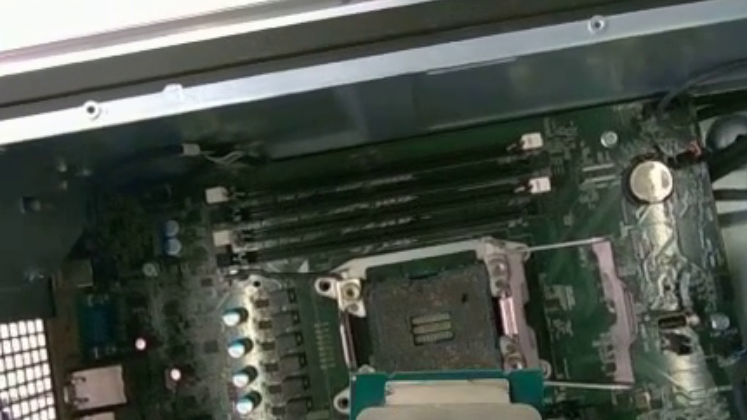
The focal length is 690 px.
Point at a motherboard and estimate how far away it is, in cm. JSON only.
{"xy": [548, 245], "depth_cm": 32.7}
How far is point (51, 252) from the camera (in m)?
0.272
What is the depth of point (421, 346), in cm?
32.3
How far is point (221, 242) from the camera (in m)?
0.313
